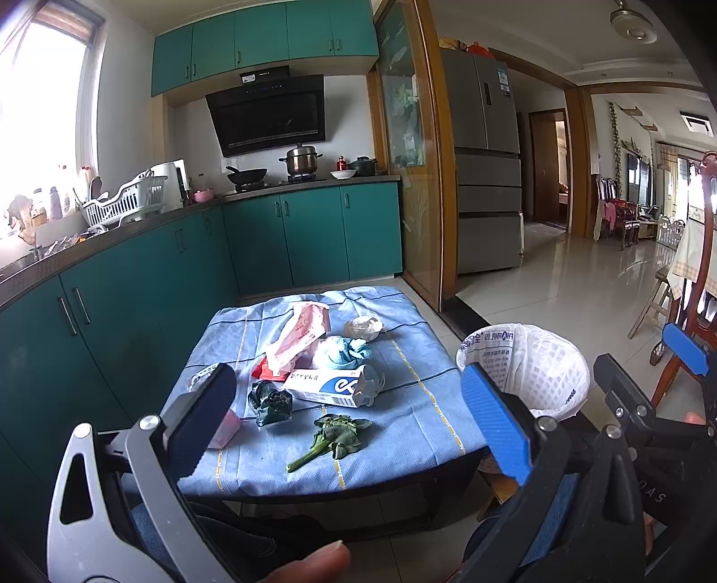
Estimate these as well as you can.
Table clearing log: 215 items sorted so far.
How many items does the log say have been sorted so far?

215 items

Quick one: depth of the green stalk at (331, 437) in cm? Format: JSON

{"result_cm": 30.7}

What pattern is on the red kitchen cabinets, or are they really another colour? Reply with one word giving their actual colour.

Green

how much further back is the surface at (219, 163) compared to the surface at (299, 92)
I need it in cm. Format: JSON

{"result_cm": 34.5}

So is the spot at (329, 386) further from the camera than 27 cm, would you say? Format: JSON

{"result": true}

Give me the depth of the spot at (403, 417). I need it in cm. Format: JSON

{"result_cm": 34.6}

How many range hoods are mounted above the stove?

There is one range hood above the stove.

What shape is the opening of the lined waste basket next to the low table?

The opening of the waste basket is round.

